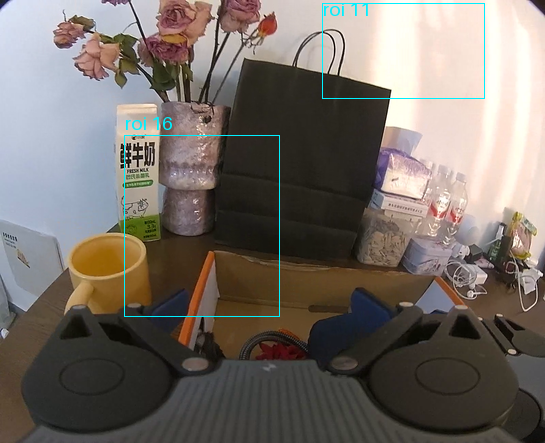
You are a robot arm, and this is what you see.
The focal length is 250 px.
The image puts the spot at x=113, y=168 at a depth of 52.0 cm.
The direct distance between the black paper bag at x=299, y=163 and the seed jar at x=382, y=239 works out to 21.1 cm.
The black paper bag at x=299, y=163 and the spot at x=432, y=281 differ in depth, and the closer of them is the spot at x=432, y=281.
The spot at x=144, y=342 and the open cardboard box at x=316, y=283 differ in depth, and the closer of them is the spot at x=144, y=342.
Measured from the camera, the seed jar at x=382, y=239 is 45.0 cm away.
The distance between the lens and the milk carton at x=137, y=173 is 35.9 cm.
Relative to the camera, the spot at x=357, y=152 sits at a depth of 39.2 cm.
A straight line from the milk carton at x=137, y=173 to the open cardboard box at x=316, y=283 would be 31.4 cm long.
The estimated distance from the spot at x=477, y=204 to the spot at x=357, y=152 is 48.1 cm.
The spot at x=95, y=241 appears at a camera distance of 25.6 cm.
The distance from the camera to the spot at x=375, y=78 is 43.9 cm.
